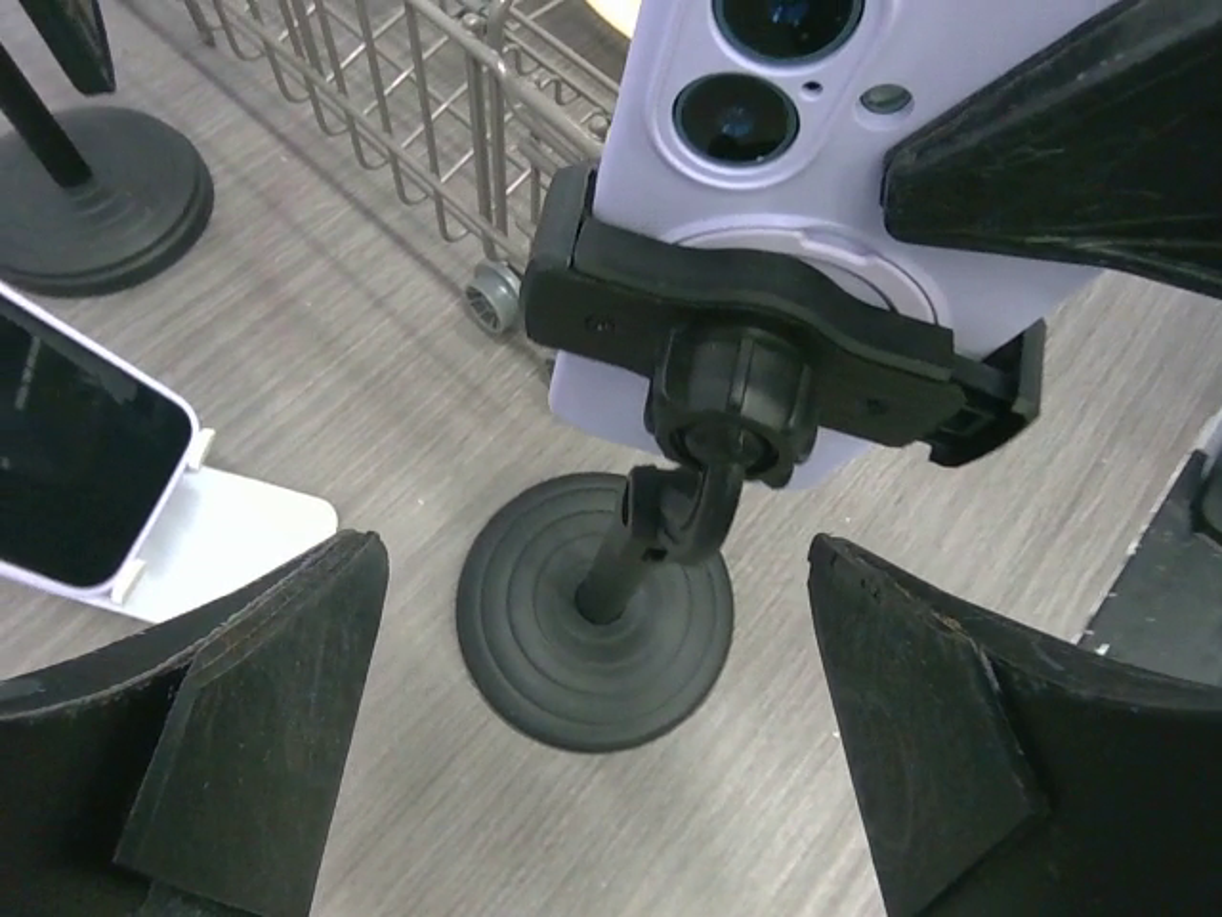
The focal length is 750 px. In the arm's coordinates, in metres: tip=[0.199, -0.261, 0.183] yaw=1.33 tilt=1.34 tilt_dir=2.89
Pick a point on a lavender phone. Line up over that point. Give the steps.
Lavender phone: at (760, 113)
Going straight down, the gripper lands at: (572, 690)
Offset right in the image ≈ 0.017 m
Offset up in the image ≈ 0.032 m
Image right, in the arm's axes = (cos(yaw), sin(yaw)) = (cos(1.33), sin(1.33)) = (0.238, 0.971)
Image up, in the arm's axes = (-sin(yaw), cos(yaw)) = (-0.971, 0.238)
Move = offset right × image right + offset up × image up = 0.017 × (0.238, 0.971) + 0.032 × (-0.971, 0.238) = (-0.027, 0.024) m
Goal = tip + move = (0.199, -0.261) + (-0.027, 0.024) = (0.172, -0.237) m
Distance to move = √((-0.027)² + 0.024²) = 0.036 m
Lined up before moving (within 0.02 m)? 0.036 ≥ 0.02, so no
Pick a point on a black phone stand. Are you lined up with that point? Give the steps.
Black phone stand: at (596, 597)
Going straight down, the gripper lands at: (572, 690)
Offset right in the image ≈ 0.008 m
Offset up in the image ≈ 0.028 m
Image right, in the arm's axes = (cos(yaw), sin(yaw)) = (cos(1.33), sin(1.33)) = (0.238, 0.971)
Image up, in the arm's axes = (-sin(yaw), cos(yaw)) = (-0.971, 0.238)
Move = offset right × image right + offset up × image up = 0.008 × (0.238, 0.971) + 0.028 × (-0.971, 0.238) = (-0.025, 0.014) m
Goal = tip + move = (0.199, -0.261) + (-0.025, 0.014) = (0.174, -0.247) m
Distance to move = √((-0.025)² + 0.014²) = 0.029 m
Lined up (within 0.02 m)? 0.029 ≥ 0.02, so no
